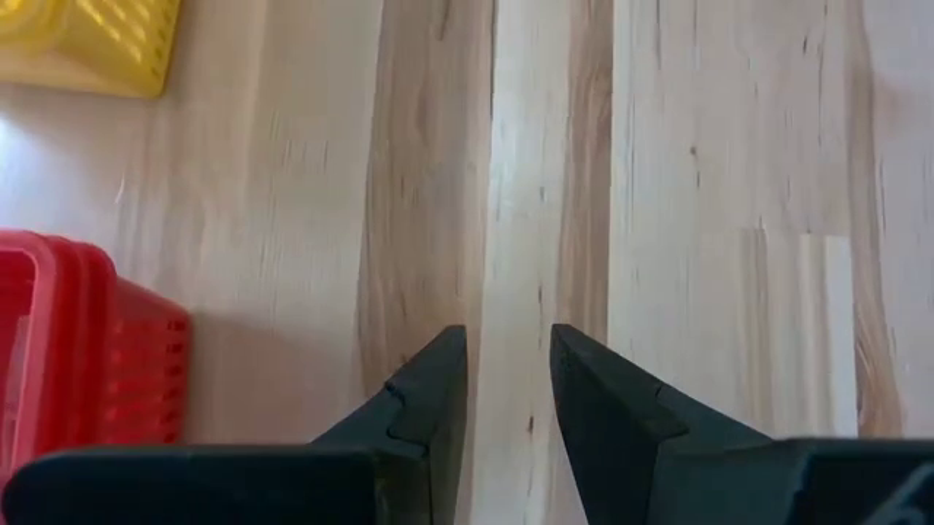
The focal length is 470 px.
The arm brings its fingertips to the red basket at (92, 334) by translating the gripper 9.5 cm to the left, 0.5 cm up and 0.4 cm back.
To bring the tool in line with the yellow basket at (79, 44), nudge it left.
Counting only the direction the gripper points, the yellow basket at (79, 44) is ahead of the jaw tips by 5.0 cm.
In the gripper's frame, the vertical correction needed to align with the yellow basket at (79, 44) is 7.0 cm up.
